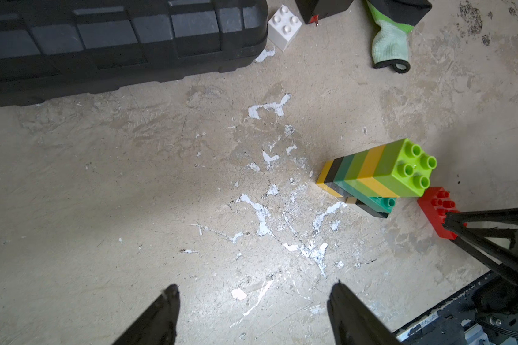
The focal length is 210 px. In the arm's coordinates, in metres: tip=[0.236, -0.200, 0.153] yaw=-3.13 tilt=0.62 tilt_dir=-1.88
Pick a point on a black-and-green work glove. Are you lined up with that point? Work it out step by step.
Black-and-green work glove: at (397, 16)
Where the gripper would land if lowered straight down: (232, 242)
Gap right in the picture ≈ 0.219 m
Gap up in the picture ≈ 0.281 m
Picture right, in the arm's axes = (cos(yaw), sin(yaw)) = (cos(-3.13), sin(-3.13)) = (-1.000, -0.012)
Picture up, in the arm's axes = (-sin(yaw), cos(yaw)) = (0.012, -1.000)
Move = gap right · picture right + gap up · picture up = 0.219 · (-1.000, -0.012) + 0.281 · (0.012, -1.000) = (-0.216, -0.284) m
Target = tip + move = (0.236, -0.200) + (-0.216, -0.284) = (0.020, -0.484) m
Distance to move = √((-0.216)² + (-0.284)²) = 0.357 m
Lined up (within 0.02 m)? 0.357 ≥ 0.02, so no
